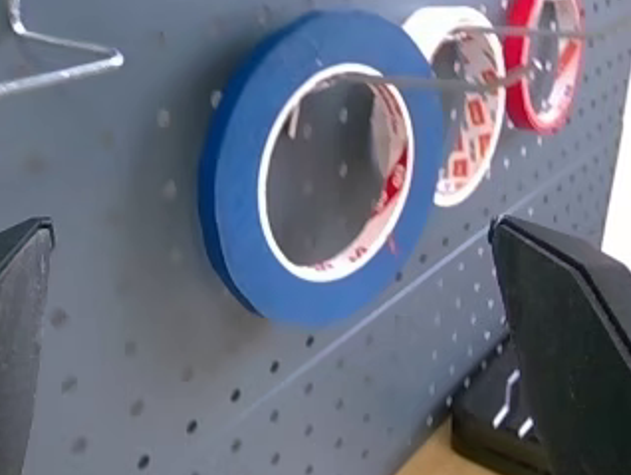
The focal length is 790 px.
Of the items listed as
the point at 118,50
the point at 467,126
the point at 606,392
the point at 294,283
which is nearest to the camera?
the point at 606,392

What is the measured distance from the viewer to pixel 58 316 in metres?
0.241

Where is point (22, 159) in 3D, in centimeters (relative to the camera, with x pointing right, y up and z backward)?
(-8.4, 2.2, -21.7)

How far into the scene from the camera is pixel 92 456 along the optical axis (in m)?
0.269

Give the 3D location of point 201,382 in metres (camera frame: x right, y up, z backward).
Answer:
(-0.046, -0.058, -0.312)

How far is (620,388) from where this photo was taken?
94mm

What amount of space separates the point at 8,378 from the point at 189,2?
183mm

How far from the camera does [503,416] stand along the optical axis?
1.726 feet

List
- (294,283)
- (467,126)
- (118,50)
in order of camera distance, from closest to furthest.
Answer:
1. (118,50)
2. (294,283)
3. (467,126)

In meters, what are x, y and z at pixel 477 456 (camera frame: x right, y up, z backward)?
(0.106, -0.145, -0.533)

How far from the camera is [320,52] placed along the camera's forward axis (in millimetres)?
289

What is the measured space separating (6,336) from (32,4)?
138 millimetres

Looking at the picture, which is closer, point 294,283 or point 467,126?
point 294,283

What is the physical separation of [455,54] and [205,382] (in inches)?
8.35

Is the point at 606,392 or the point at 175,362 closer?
the point at 606,392

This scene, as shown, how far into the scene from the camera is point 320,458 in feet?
1.370

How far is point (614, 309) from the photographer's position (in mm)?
100

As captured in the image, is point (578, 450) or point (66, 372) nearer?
point (578, 450)

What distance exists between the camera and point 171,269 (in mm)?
281

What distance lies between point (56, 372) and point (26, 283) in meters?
0.147

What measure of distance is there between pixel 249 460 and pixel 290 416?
33mm

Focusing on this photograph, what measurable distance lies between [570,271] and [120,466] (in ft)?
0.722

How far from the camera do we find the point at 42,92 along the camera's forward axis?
217 millimetres
